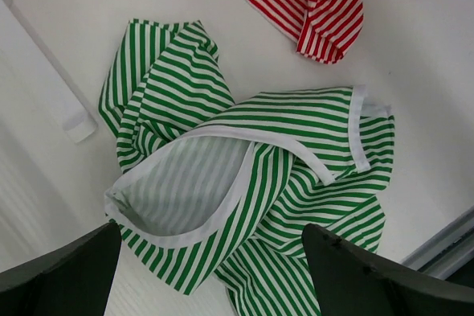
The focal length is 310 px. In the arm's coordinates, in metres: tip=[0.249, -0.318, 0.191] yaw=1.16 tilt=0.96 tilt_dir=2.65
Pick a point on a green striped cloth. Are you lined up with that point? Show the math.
Green striped cloth: pixel (221, 186)
Going straight down, the gripper lands at: (198, 228)
Offset right in the image ≈ 0.020 m
Offset up in the image ≈ 0.036 m
Image right, in the arm's axes = (cos(yaw), sin(yaw)) = (cos(1.16), sin(1.16)) = (0.399, 0.917)
Image up, in the arm's axes = (-sin(yaw), cos(yaw)) = (-0.917, 0.399)
Move = offset right × image right + offset up × image up = 0.020 × (0.399, 0.917) + 0.036 × (-0.917, 0.399) = (-0.025, 0.033) m
Goal = tip + move = (0.249, -0.318) + (-0.025, 0.033) = (0.224, -0.285) m
Distance to move = √((-0.025)² + 0.033²) = 0.041 m
Lined up (within 0.02 m)? 0.041 ≥ 0.02, so no
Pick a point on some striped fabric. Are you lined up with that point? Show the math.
Striped fabric: pixel (323, 25)
Going straight down, the gripper lands at: (198, 228)
Offset right in the image ≈ 0.132 m
Offset up in the image ≈ 0.218 m
Image right, in the arm's axes = (cos(yaw), sin(yaw)) = (cos(1.16), sin(1.16)) = (0.399, 0.917)
Image up, in the arm's axes = (-sin(yaw), cos(yaw)) = (-0.917, 0.399)
Move = offset right × image right + offset up × image up = 0.132 × (0.399, 0.917) + 0.218 × (-0.917, 0.399) = (-0.147, 0.208) m
Goal = tip + move = (0.249, -0.318) + (-0.147, 0.208) = (0.102, -0.110) m
Distance to move = √((-0.147)² + 0.208²) = 0.255 m
Lined up (within 0.02 m)? 0.255 ≥ 0.02, so no
